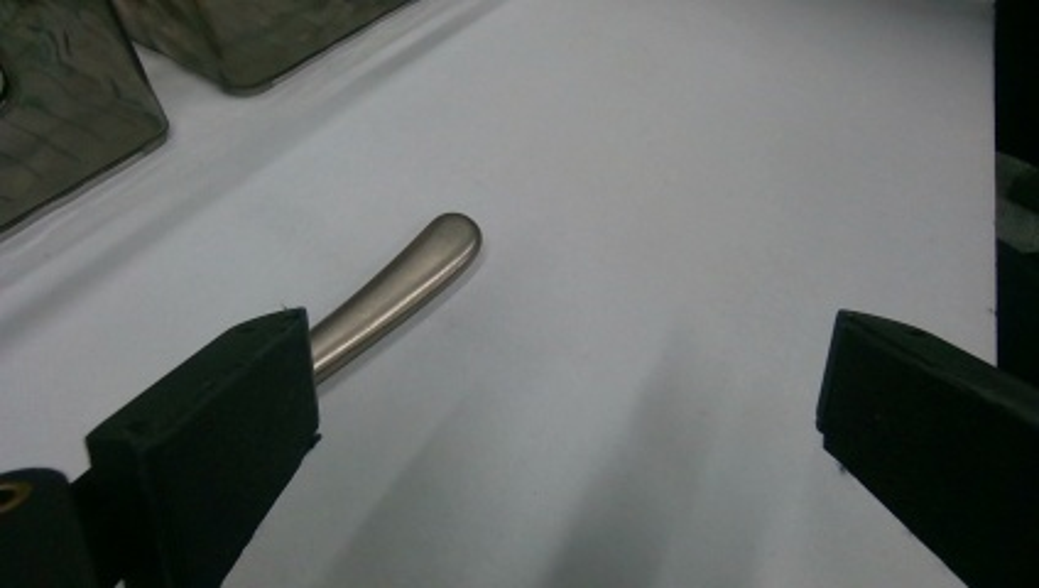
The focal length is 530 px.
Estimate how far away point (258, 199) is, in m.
0.17
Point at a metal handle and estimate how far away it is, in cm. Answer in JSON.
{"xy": [437, 256], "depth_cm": 16.1}
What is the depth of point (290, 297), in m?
0.15
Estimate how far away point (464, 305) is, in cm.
15.4
